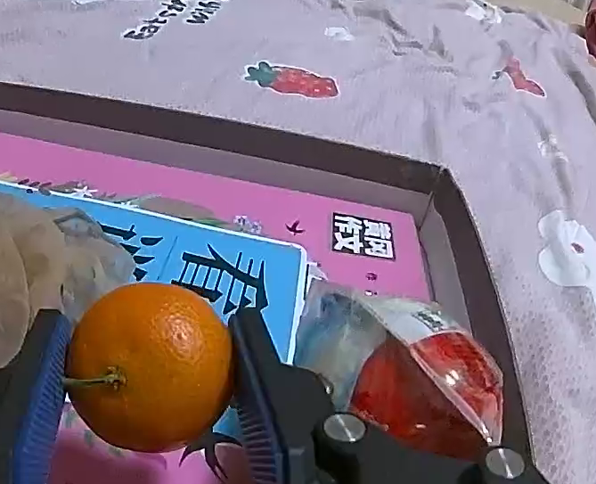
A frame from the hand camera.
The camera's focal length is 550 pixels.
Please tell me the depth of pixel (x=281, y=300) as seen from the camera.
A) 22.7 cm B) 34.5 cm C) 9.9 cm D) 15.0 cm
A
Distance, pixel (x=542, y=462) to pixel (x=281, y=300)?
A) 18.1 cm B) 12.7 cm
B
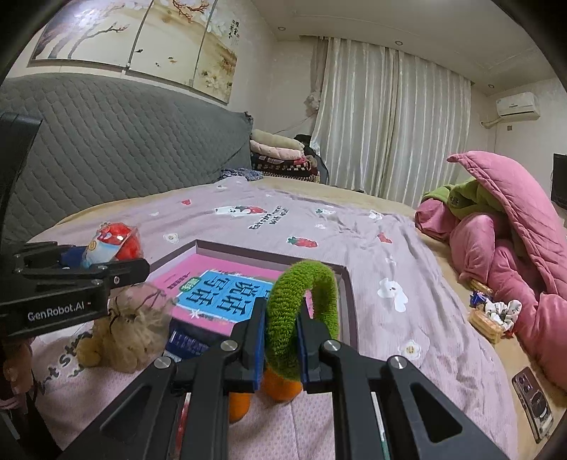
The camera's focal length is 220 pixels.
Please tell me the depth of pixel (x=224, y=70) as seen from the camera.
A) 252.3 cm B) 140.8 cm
B
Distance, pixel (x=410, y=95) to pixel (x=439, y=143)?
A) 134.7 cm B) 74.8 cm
B
